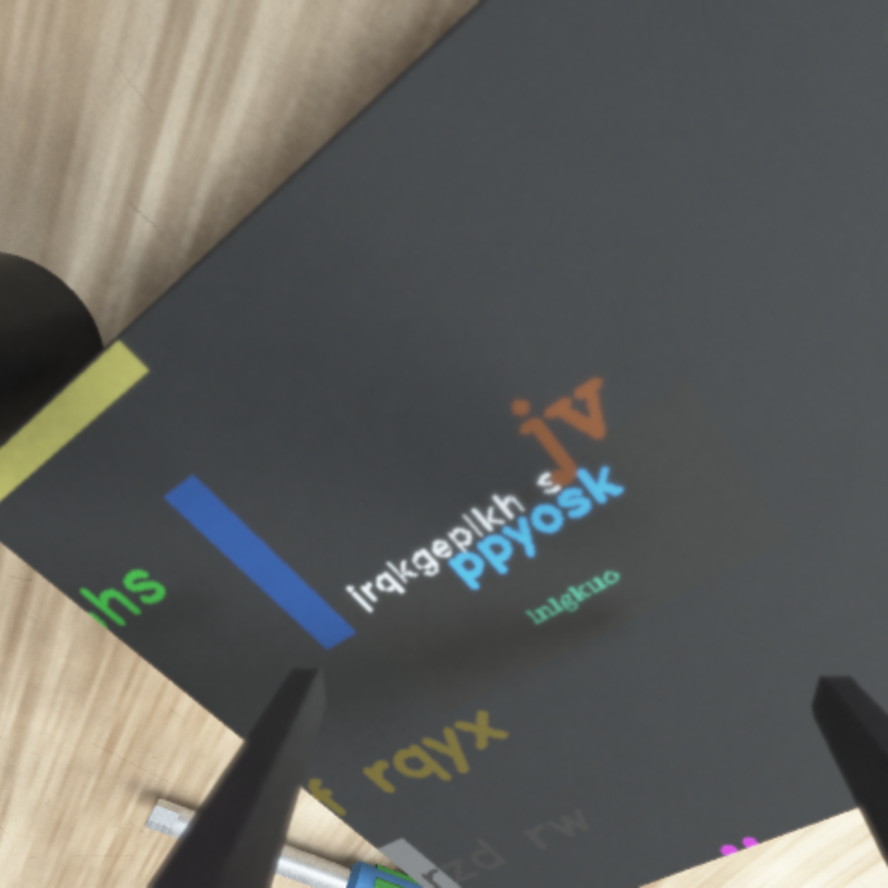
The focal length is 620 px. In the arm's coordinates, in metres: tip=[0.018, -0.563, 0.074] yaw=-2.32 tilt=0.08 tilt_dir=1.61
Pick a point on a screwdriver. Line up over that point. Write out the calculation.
Screwdriver: pixel (295, 859)
Where the gripper would land: (564, 563)
Error right in the image ≈ -0.095 m
Error up in the image ≈ -0.190 m
Image right, in the arm's axes = (cos(yaw), sin(yaw)) = (cos(-2.32), sin(-2.32)) = (-0.681, -0.732)
Image up, in the arm's axes = (-sin(yaw), cos(yaw)) = (0.732, -0.681)
Move = error right · image right + error up · image up = -0.095 · (-0.681, -0.732) + (-0.190) · (0.732, -0.681) = (-0.074, 0.199) m
New position = tip + move = (0.018, -0.563) + (-0.074, 0.199) = (-0.056, -0.364) m
Distance to move = √((-0.074)² + 0.199²) = 0.212 m
Lined up already (within 0.02 m)? 0.212 ≥ 0.02, so no
